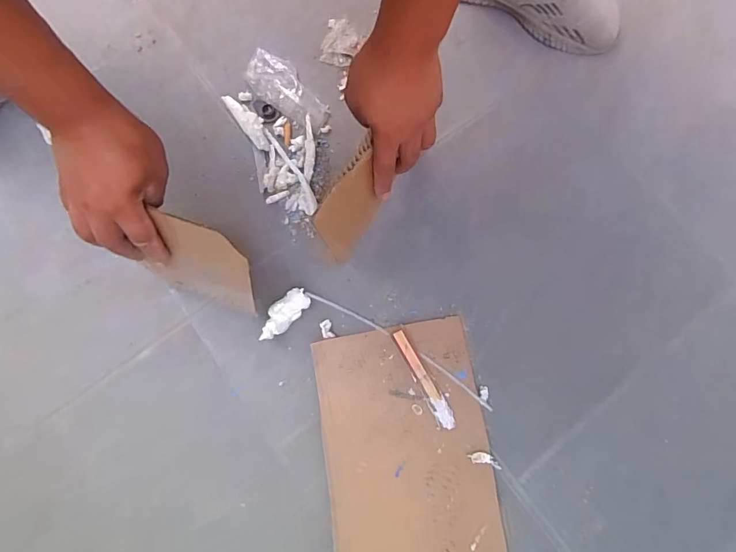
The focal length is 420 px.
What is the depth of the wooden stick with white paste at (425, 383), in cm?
51.4
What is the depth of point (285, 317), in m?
0.515
